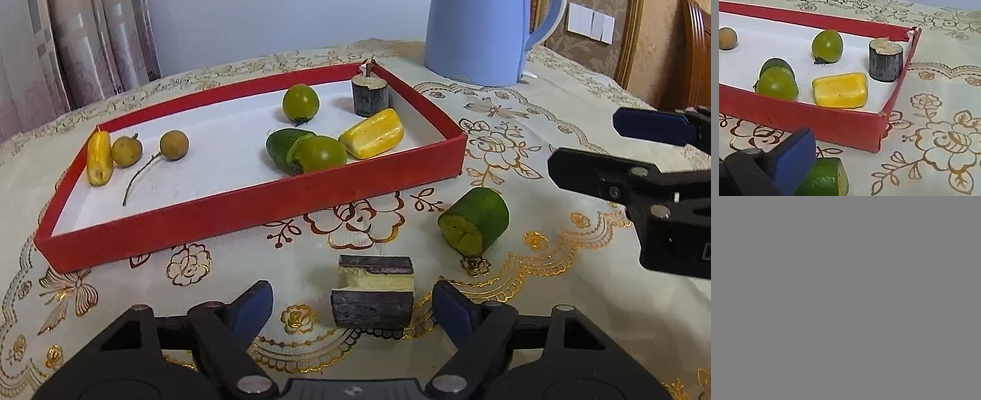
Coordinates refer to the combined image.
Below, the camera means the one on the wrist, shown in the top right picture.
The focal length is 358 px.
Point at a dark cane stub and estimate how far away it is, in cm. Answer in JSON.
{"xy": [885, 59], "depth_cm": 35.3}
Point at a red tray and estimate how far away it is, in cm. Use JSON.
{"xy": [761, 110], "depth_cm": 26.3}
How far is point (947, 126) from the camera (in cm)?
30.8
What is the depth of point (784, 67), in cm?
31.2
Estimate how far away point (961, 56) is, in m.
0.453
